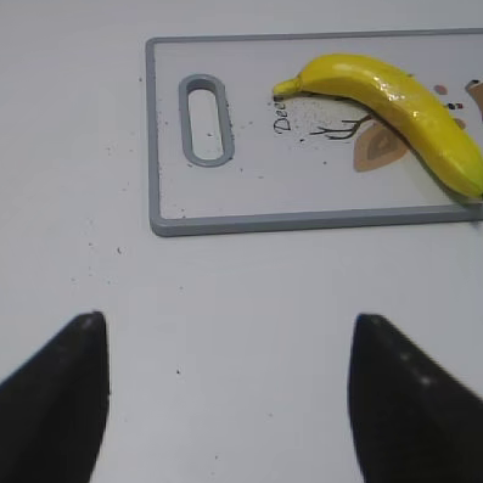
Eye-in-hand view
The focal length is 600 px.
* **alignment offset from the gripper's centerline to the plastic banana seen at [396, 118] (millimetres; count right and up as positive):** (137, -38)
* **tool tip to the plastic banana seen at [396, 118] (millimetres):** 389
